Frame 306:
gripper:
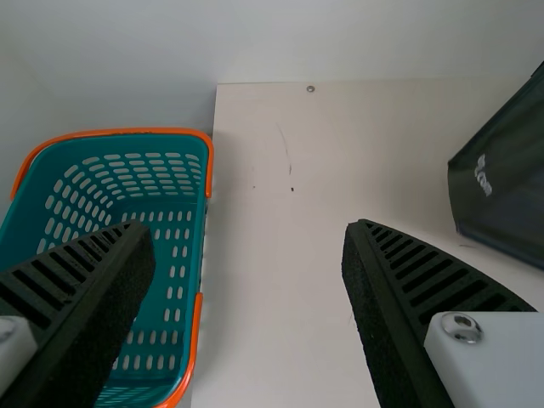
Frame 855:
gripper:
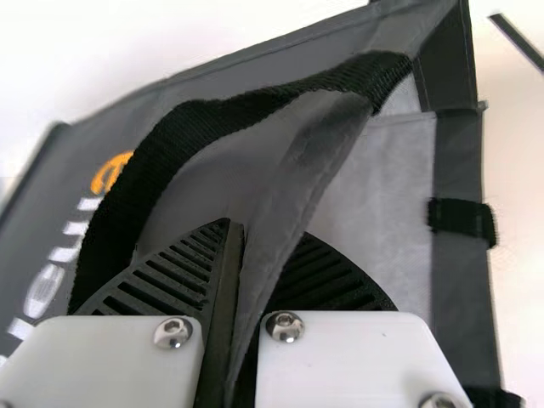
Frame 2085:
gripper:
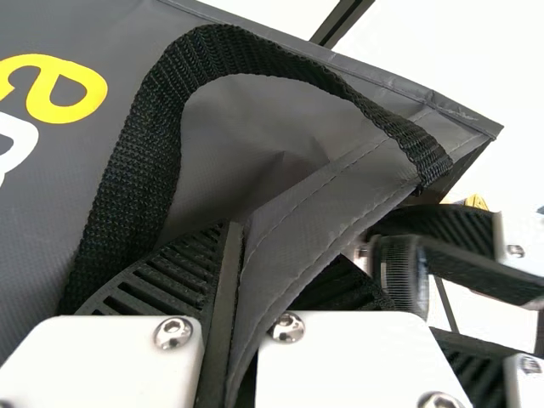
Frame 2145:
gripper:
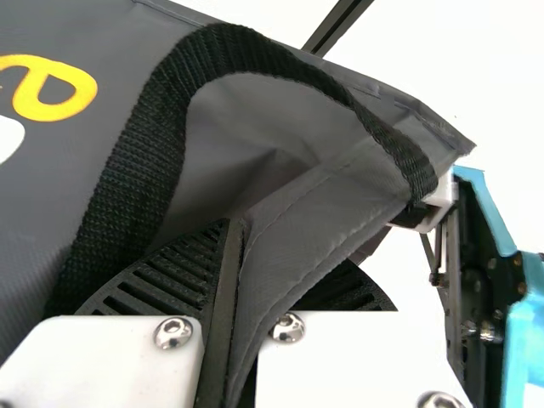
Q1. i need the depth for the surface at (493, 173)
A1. about 677 millimeters

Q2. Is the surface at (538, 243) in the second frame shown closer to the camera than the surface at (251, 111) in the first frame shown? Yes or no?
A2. yes

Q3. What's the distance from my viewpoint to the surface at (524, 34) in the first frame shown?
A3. about 532 millimeters

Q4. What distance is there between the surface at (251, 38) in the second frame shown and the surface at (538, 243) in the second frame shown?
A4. about 403 millimeters

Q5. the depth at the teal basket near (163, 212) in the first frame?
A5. about 647 millimeters

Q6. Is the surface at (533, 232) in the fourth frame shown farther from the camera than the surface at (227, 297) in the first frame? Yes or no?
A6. yes

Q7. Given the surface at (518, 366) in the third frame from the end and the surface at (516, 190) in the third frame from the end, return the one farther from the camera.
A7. the surface at (516, 190) in the third frame from the end

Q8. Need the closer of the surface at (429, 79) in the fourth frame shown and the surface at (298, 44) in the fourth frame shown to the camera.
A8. the surface at (298, 44) in the fourth frame shown

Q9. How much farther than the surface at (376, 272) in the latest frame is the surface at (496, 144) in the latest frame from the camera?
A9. about 251 millimeters

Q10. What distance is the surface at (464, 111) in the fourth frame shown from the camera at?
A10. about 701 millimeters

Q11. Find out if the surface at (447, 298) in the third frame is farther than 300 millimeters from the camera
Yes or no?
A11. yes

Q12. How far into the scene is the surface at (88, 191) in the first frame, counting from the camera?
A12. about 568 millimeters

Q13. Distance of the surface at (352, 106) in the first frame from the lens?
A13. about 579 millimeters

